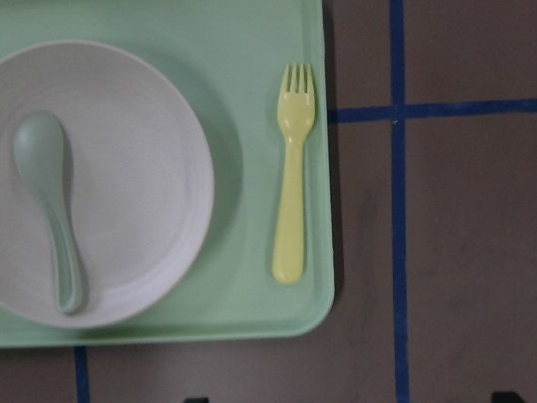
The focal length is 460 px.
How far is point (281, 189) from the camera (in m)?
0.33
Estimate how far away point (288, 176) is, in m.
0.33
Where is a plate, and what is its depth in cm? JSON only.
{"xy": [132, 179], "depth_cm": 33.6}
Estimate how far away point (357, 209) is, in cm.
33.1
